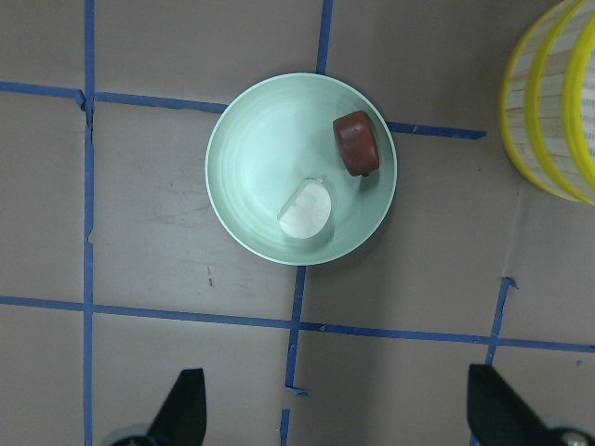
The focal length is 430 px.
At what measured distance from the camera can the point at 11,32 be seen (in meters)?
0.43

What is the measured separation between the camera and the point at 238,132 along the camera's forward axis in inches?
17.65

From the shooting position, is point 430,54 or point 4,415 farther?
point 4,415

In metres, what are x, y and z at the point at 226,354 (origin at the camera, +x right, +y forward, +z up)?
(-0.087, 0.513, -0.154)

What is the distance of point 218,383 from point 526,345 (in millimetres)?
375

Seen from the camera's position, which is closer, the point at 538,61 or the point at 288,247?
the point at 538,61

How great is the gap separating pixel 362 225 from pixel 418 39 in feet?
0.66

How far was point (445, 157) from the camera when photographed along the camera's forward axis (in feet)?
1.54

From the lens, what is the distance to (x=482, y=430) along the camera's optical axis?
0.14m

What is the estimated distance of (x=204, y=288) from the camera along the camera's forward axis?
0.49 metres

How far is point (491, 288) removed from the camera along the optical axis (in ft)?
1.65

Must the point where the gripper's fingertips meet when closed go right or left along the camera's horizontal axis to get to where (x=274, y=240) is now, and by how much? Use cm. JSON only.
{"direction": "left", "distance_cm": 4.0}

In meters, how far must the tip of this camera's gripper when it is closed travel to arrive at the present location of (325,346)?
0.36

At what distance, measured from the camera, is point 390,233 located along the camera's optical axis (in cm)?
48.7

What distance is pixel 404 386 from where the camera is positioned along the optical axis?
52.7cm

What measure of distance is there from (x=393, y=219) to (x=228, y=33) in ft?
0.86

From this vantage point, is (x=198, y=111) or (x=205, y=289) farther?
(x=205, y=289)

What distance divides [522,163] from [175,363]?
451 millimetres

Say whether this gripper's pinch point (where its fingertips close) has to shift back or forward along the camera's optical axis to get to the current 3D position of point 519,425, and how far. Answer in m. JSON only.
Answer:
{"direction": "back", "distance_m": 0.049}

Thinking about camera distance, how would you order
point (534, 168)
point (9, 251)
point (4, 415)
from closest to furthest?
point (534, 168) → point (9, 251) → point (4, 415)

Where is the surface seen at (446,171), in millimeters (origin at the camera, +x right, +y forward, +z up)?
(161, 474, 59)

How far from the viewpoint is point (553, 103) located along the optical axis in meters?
0.36

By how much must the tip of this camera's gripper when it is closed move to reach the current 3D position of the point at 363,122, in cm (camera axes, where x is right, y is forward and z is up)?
(4.9, 26.3, 15.8)

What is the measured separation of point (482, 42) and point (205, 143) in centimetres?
30.8

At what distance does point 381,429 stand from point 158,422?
49.4 cm

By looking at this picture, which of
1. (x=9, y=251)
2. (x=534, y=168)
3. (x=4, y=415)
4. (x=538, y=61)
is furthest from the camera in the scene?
(x=4, y=415)

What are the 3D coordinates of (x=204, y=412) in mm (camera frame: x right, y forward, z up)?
(-33, 148, -64)
